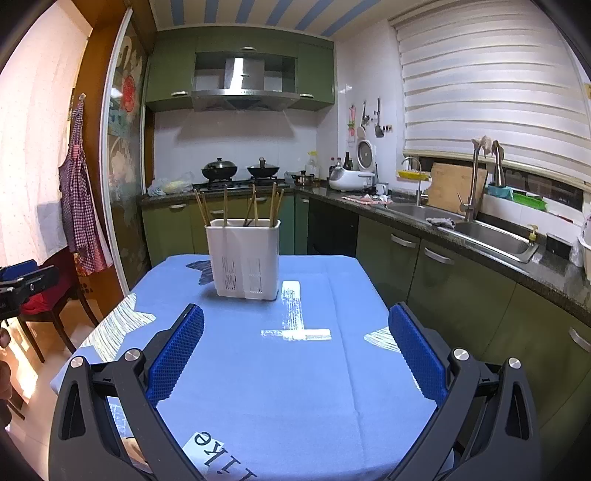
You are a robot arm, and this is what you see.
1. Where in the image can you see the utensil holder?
<243, 259>
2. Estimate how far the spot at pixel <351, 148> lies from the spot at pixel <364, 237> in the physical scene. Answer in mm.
1192mm
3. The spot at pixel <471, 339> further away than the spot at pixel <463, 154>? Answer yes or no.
No
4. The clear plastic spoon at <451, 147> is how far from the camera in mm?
I don't see a clear plastic spoon.
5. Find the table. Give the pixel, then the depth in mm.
<280, 370>, 291mm
